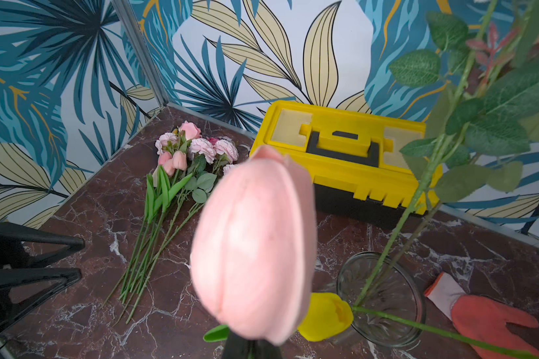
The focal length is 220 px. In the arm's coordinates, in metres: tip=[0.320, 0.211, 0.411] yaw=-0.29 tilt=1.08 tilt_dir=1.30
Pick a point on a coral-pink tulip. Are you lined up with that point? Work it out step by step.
Coral-pink tulip: at (264, 306)
Spot straight below the gripper: (259, 352)
Gap right in the picture: about 0.005 m
Gap up in the picture: about 0.000 m
Picture right, in the arm's axes = (cos(yaw), sin(yaw)) = (cos(-0.29), sin(-0.29)) = (0.958, -0.286)
Picture up, in the arm's axes = (-sin(yaw), cos(yaw)) = (0.286, 0.958)
Move = gap right * picture right + gap up * picture up = 0.005 * (0.958, -0.286) + 0.000 * (0.286, 0.958) = (0.005, -0.001) m
Target = tip + move = (0.320, 0.211) + (0.005, -0.001) = (0.325, 0.210) m
Length of the move = sqrt(0.005^2 + (-0.001)^2) = 0.005 m
Lined up (within 0.02 m)? 0.005 < 0.02, so yes
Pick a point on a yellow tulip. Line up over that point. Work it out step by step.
Yellow tulip: at (328, 320)
Spot straight below the gripper: (259, 352)
Gap right in the picture: about 0.054 m
Gap up in the picture: about 0.011 m
Picture right, in the arm's axes = (cos(yaw), sin(yaw)) = (cos(-0.29), sin(-0.29)) = (0.958, -0.286)
Picture up, in the arm's axes = (-sin(yaw), cos(yaw)) = (0.286, 0.958)
Move = gap right * picture right + gap up * picture up = 0.054 * (0.958, -0.286) + 0.011 * (0.286, 0.958) = (0.055, -0.005) m
Target = tip + move = (0.320, 0.211) + (0.055, -0.005) = (0.375, 0.206) m
Length of the move = sqrt(0.055^2 + (-0.005)^2) = 0.055 m
Lined up before the move (within 0.02 m)? 0.055 >= 0.02, so no
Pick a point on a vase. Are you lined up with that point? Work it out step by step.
Vase: at (396, 297)
Spot straight below the gripper: (259, 352)
Gap right in the picture: about 0.179 m
Gap up in the picture: about 0.051 m
Picture right, in the arm's axes = (cos(yaw), sin(yaw)) = (cos(-0.29), sin(-0.29)) = (0.958, -0.286)
Picture up, in the arm's axes = (-sin(yaw), cos(yaw)) = (0.286, 0.958)
Move = gap right * picture right + gap up * picture up = 0.179 * (0.958, -0.286) + 0.051 * (0.286, 0.958) = (0.186, -0.002) m
Target = tip + move = (0.320, 0.211) + (0.186, -0.002) = (0.506, 0.209) m
Length of the move = sqrt(0.186^2 + (-0.002)^2) = 0.186 m
Lined up (within 0.02 m)? 0.186 >= 0.02, so no
